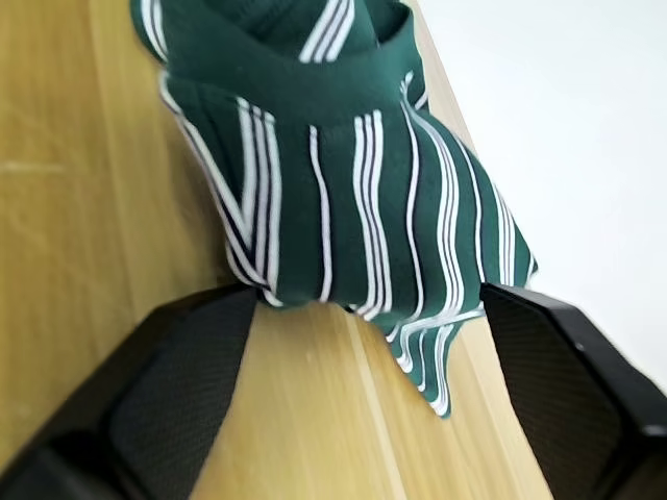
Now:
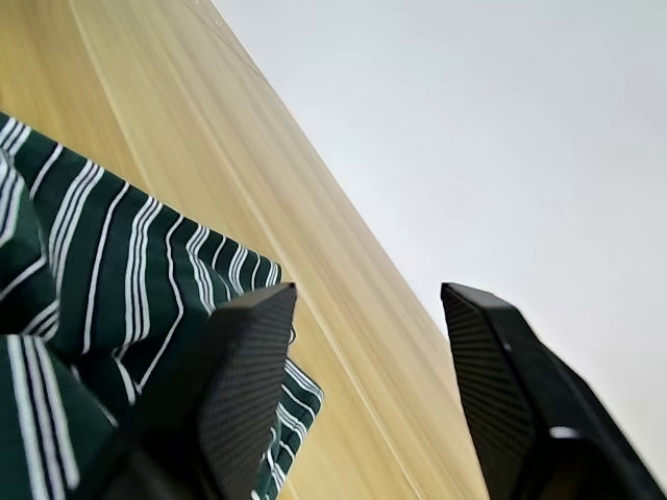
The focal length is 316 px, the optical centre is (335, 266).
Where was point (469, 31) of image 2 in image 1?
out of view
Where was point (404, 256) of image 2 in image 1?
[538, 183]
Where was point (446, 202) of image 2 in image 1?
[609, 131]
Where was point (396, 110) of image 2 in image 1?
[582, 15]
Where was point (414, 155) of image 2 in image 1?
[588, 70]
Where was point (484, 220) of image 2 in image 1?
[646, 159]
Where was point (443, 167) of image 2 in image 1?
[619, 89]
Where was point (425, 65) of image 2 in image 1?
out of view
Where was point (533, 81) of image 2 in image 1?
out of view
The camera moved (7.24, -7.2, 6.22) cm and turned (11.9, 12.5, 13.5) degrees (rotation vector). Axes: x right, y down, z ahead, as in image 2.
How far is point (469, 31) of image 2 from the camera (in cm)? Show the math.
Same point in image 1: out of view, so can't triangulate
Estimated depth ≈ 54.2 cm
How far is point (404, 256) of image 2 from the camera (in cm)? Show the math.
Same point in image 1: (538, 183)
Lens distortion: small
Without the rotation = (538, 183) rotated by (-11.9, -12.5, -13.5) degrees = (432, 224)
Shift in y = 224 - 256 = -32 px
Pixels from centre = 224 - 266 = -42 px
Depth = (focal length × move down - pixels from centre × move ahead) / shift = (316 × (-7.2) - (-42) × 6.22) / (-32) = (-2275.2 - (-261.24)) / (-32) = -2013.96 / (-32) = 62.9 cm
